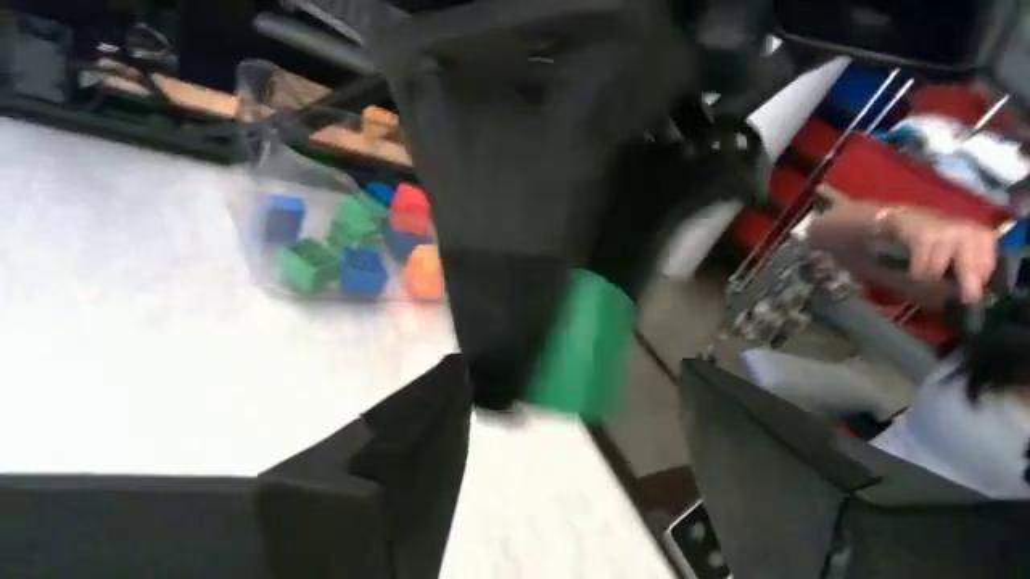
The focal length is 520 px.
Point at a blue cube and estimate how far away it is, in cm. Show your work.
Location: (284, 209)
Opposite edges: (260, 218), (304, 221)
Apparent span = √((304 − 260)² + (221 − 218)²) = 44 px
True span ≈ 2.9 cm
Depth = focal length × true span / apparent span = 520 × 2.9 / 44 = 34.3 cm
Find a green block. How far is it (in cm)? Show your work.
Location: (309, 262)
Opposite edges: (283, 280), (332, 252)
Apparent span = √((332 − 283)² + (280 − 252)²) = 56 px
True span ≈ 3.9 cm
Depth = focal length × true span / apparent span = 520 × 3.9 / 56 = 36.2 cm
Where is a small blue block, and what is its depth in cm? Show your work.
Location: (362, 271)
Opposite edges: (341, 273), (387, 273)
Apparent span = 387 − 341 = 46 px
True span ≈ 3.2 cm
Depth = focal length × true span / apparent span = 520 × 3.2 / 46 = 36.2 cm
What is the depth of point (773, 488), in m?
0.072
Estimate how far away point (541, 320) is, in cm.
10.4
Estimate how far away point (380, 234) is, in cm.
36.3
